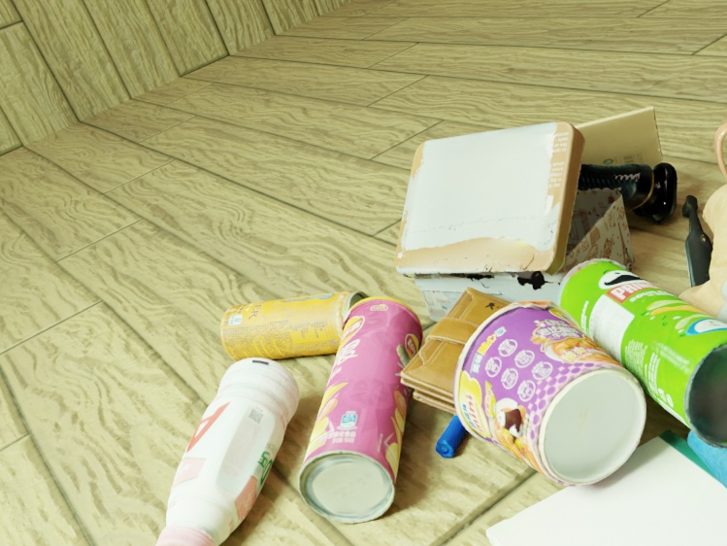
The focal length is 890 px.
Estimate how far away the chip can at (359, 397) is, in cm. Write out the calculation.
Edges: (383, 298), (339, 522)
Real size parallel to the image plane ≈ 18.1 cm
Size in pixels = √((383 - 339)² + (522 - 298)²) = 228 px
Depth = focal length × real size / size in pixels = 890 × 18.1 / 228 = 70.7 cm
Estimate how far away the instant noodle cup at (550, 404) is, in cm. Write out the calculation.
Edges: (470, 336), (631, 454)
Real size parallel to the image plane ≈ 13.5 cm
Size in pixels = √((631 - 470)² + (454 - 336)²) = 200 px
Depth = focal length × real size / size in pixels = 890 × 13.5 / 200 = 60.1 cm
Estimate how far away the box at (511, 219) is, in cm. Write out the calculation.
Edges: (404, 201), (658, 161)
Real size parallel to the image plane ≈ 23.1 cm
Size in pixels = √((658 - 404)² + (201 - 161)²) = 257 px
Depth = focal length × real size / size in pixels = 890 × 23.1 / 257 = 80.0 cm
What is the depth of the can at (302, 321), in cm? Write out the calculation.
Edges: (222, 316), (366, 297)
Real size parallel to the image plane ≈ 14.1 cm
Size in pixels = √((366 - 222)² + (316 - 297)²) = 145 px
Depth = focal length × real size / size in pixels = 890 × 14.1 / 145 = 86.5 cm
